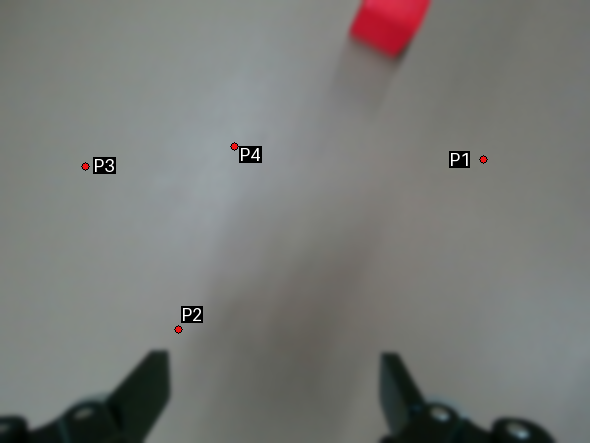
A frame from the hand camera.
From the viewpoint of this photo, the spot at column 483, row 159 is 34.0 cm away.
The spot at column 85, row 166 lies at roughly 28.4 cm from the camera.
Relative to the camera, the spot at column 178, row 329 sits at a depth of 29.3 cm.
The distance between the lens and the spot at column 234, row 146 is 30.3 cm.
